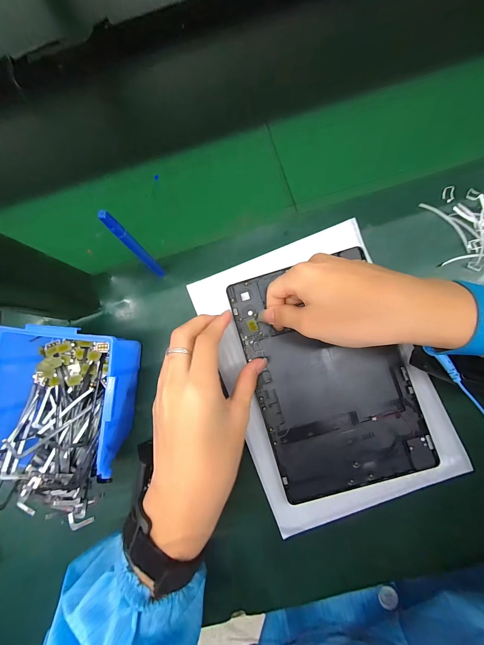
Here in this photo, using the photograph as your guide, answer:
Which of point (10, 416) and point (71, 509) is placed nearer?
point (71, 509)

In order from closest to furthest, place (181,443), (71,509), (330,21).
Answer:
(181,443) < (71,509) < (330,21)

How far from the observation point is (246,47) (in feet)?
1.217

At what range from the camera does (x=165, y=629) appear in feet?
0.592

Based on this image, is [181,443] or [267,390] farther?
[267,390]

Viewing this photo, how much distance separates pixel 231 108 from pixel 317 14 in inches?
6.10

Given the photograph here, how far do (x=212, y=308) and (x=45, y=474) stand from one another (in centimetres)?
21.9

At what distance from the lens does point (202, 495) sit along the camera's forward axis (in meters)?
0.183

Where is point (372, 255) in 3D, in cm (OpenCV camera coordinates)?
(14.3, -7.3, 27.6)

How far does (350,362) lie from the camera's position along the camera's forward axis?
267 mm

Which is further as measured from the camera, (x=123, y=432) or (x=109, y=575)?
(x=123, y=432)

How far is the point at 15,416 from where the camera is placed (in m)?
0.255

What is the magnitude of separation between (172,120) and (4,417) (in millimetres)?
499

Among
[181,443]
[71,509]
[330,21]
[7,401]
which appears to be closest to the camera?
[181,443]

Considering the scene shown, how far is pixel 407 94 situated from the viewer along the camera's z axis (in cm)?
32.5

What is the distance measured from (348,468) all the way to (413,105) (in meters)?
0.448

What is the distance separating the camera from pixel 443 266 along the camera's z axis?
0.269 meters

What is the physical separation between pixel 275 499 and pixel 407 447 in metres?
0.143

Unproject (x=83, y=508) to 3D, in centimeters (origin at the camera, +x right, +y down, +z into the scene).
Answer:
(-14.0, 16.4, 22.1)

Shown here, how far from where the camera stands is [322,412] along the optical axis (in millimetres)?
268

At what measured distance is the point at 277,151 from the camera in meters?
0.309

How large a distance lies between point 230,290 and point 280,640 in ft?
1.146

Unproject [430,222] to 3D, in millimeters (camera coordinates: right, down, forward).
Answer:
(206, -110, 275)
